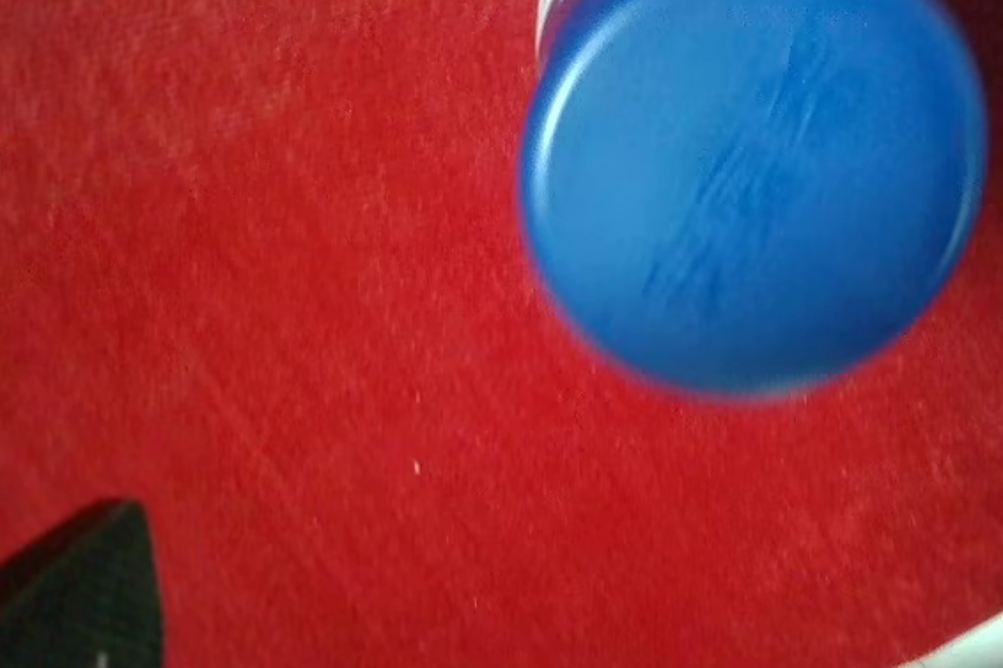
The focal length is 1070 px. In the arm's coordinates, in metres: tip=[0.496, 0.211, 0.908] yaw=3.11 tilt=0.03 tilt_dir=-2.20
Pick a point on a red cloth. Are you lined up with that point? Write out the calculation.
Red cloth: pixel (275, 325)
Going straight down, the gripper lands at: (564, 158)
Error right in the image ≈ -0.084 m
Error up in the image ≈ -0.049 m
Image right, in the arm's axes = (cos(yaw), sin(yaw)) = (cos(3.11), sin(3.11)) = (-1.000, 0.032)
Image up, in the arm's axes = (-sin(yaw), cos(yaw)) = (-0.032, -1.000)
Move = error right × image right + error up × image up = -0.084 × (-1.000, 0.032) + (-0.049) × (-0.032, -1.000) = (0.086, 0.046) m
Goal = tip + move = (0.496, 0.211) + (0.086, 0.046) = (0.582, 0.257) m
Length of the move = √(0.086² + 0.046²) = 0.098 m
Lined up (within 0.02 m)? 0.098 ≥ 0.02, so no
